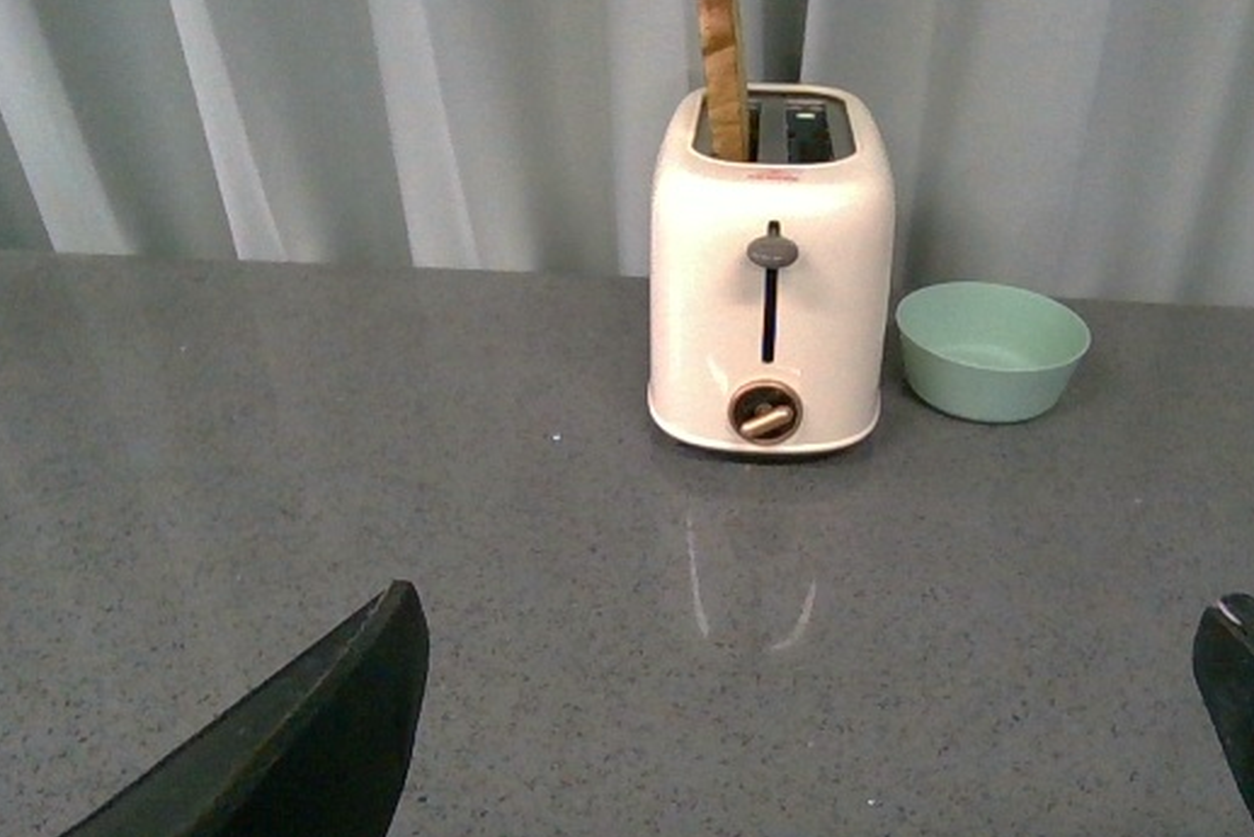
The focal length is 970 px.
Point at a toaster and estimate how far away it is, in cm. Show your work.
Position in the image: (770, 248)
Opposite edges: (650, 268), (888, 272)
Apparent size = sqrt((888 - 650)^2 + (272 - 268)^2) = 238 px
Actual size ≈ 12.3 cm
Depth = focal length * actual size / apparent size = 970 * 12.3 / 238 = 50.1 cm
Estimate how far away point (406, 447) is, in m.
0.563
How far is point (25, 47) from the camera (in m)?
0.691
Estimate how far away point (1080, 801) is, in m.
0.365
